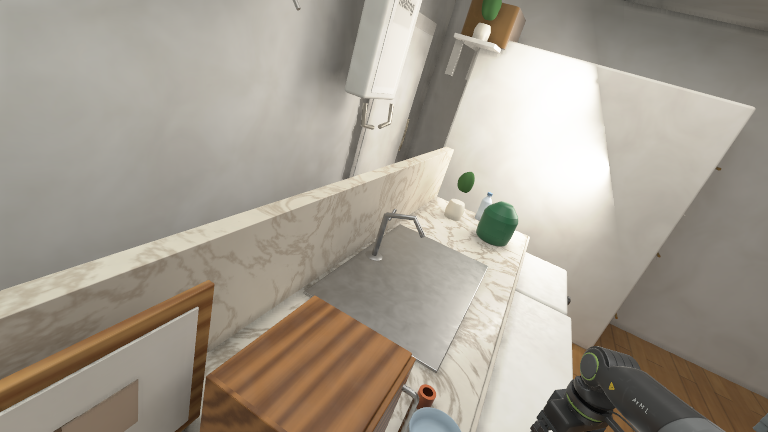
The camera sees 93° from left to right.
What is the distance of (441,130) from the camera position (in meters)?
3.786

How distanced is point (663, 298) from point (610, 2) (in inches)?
102.16

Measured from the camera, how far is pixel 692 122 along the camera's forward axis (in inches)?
92.94

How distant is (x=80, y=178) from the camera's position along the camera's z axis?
47.88 inches

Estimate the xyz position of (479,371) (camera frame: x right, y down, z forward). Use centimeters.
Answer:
(30.9, 50.4, 118.0)

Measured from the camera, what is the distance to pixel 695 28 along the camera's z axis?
2.753 m

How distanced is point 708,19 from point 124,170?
3.860m

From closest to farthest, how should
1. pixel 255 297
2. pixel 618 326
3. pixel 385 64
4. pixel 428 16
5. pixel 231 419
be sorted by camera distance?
1. pixel 231 419
2. pixel 255 297
3. pixel 385 64
4. pixel 428 16
5. pixel 618 326

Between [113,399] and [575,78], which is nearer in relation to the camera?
[113,399]

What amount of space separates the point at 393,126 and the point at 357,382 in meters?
2.698

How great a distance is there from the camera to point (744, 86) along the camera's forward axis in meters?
2.718

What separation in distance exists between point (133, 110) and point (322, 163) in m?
1.337

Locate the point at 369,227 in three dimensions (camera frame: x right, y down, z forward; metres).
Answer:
(-0.066, 0.052, 1.661)

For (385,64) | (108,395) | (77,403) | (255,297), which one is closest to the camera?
(77,403)

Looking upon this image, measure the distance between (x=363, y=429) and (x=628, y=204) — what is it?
9.046 feet

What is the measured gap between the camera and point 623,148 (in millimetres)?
2558

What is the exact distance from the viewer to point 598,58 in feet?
10.030

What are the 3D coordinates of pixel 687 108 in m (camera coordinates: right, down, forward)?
(1.962, -0.695, 2.353)

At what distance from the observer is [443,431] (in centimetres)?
92.8

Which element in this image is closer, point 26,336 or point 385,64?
point 26,336

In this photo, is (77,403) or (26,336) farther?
(26,336)

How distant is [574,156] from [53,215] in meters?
2.950

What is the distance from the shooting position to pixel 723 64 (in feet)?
8.979
